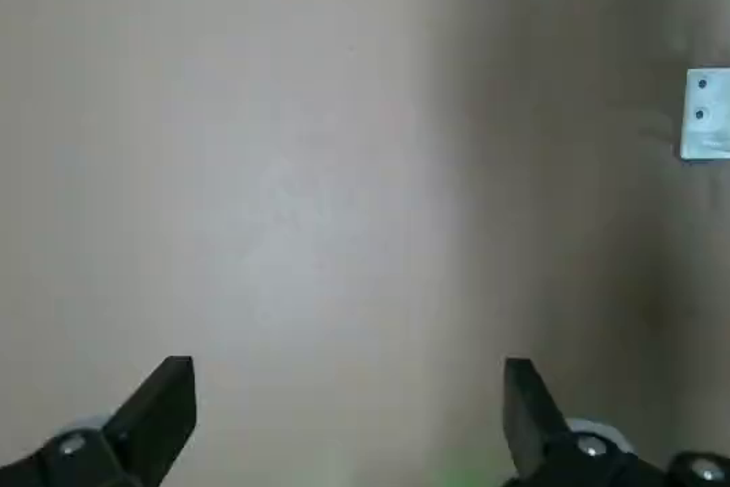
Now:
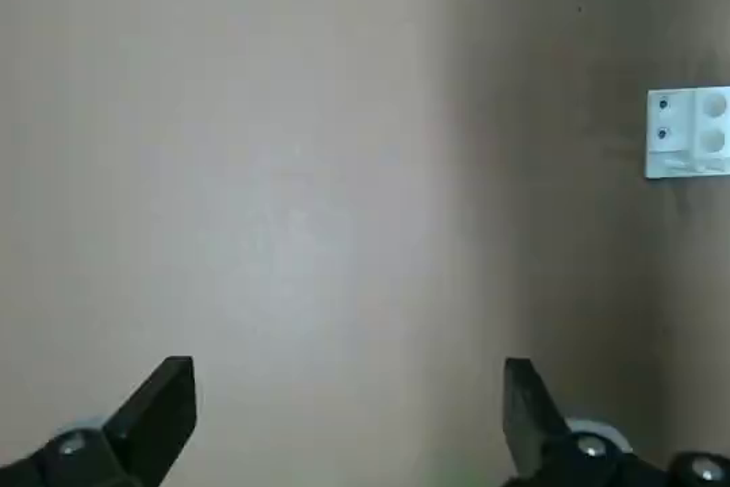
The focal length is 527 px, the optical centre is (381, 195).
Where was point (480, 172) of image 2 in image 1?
[513, 149]
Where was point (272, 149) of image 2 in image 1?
[301, 119]
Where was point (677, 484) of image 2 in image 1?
on the gripper
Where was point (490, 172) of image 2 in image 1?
[522, 149]
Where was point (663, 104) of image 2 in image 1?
[702, 84]
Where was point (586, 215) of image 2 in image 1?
[617, 196]
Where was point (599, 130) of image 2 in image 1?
[635, 109]
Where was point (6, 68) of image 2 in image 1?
[27, 28]
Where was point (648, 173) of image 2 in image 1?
[683, 155]
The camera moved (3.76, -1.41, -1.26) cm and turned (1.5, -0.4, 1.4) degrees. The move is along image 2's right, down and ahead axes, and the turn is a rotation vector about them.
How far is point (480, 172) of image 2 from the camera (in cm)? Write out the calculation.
Match in image 1: (513, 149)
Lens distortion: small
Without the rotation = (513, 149) rotated by (-1.5, 0.4, -1.4) degrees = (516, 160)
Disparity in x = 516 - 480 = 36 px
Pixels from centre = 516 - 381 = 135 px
Depth = (focal length * move right - pixels from centre * move ahead) / disparity = (527 * 3.76 - 135 * (-1.26)) / 36 = (1981.52 - (-170.1)) / 36 = 2151.62 / 36 = 59.8 cm
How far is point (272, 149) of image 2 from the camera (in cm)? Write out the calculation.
Match in image 1: (301, 119)
Lens distortion: small
Without the rotation = (301, 119) rotated by (-1.5, 0.4, -1.4) degrees = (303, 135)
Disparity in x = 303 - 272 = 31 px
Pixels from centre = 303 - 381 = -78 px
Depth = (focal length * move right - pixels from centre * move ahead) / disparity = (527 * 3.76 - (-78) * (-1.26)) / 31 = (1981.52 - 98.28) / 31 = 1883.24 / 31 = 60.7 cm
